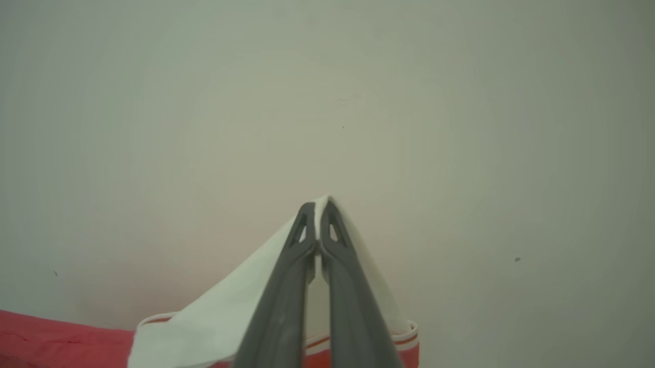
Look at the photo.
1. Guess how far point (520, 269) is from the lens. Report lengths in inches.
11 inches
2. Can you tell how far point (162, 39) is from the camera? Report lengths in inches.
12 inches
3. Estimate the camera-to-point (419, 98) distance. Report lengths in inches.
11 inches
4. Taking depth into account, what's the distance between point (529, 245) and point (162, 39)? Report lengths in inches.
20 inches
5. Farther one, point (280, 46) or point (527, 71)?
Point (280, 46)
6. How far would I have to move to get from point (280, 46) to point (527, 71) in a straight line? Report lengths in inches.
11 inches
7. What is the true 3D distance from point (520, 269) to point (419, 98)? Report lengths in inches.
9 inches
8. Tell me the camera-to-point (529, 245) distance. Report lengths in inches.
11 inches
